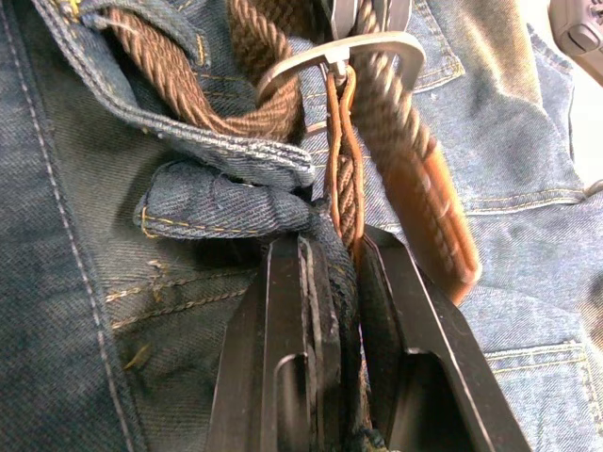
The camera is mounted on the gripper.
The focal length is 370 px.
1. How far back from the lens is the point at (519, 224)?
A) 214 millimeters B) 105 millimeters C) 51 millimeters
A
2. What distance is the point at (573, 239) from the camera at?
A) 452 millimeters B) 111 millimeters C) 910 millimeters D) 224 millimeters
D
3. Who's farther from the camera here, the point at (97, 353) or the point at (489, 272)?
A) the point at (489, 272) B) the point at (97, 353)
A
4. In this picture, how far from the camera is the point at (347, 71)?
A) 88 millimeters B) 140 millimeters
A
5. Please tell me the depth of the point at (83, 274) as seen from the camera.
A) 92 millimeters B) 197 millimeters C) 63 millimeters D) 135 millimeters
A
